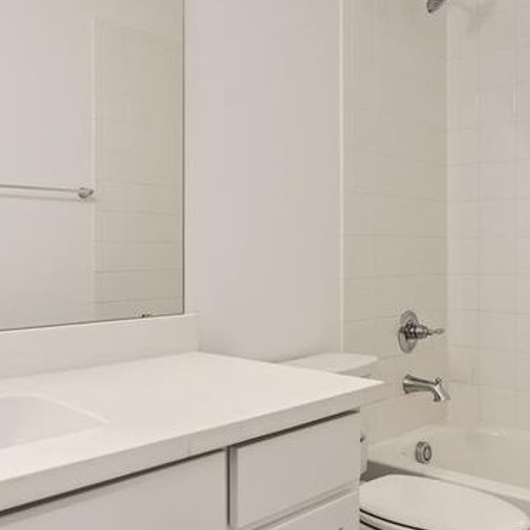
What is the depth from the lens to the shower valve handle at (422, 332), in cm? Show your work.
Edges: (401, 351), (442, 327)
True size across the view ≈ 16.6 cm
Size in pixels = √((442 − 401)² + (351 − 327)²) = 48 px
Focal length ≈ 690 px
Depth = focal length × true size / size in pixels = 690 × 16.6 / 48 = 238.6 cm
